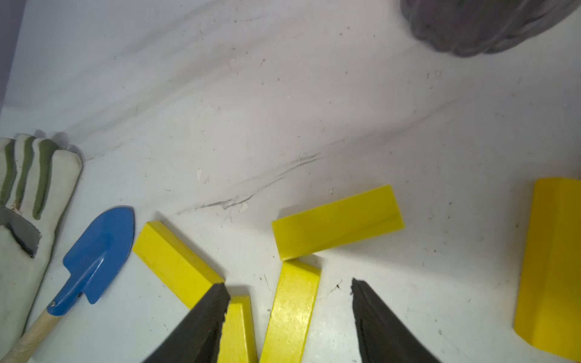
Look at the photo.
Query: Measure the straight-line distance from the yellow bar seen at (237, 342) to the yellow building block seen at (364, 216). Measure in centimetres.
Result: 13.4 centimetres
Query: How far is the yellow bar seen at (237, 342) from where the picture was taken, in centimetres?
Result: 15.9 centimetres
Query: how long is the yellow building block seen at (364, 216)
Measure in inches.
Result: 3.6 inches
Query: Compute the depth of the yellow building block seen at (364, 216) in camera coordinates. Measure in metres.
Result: 0.144 metres
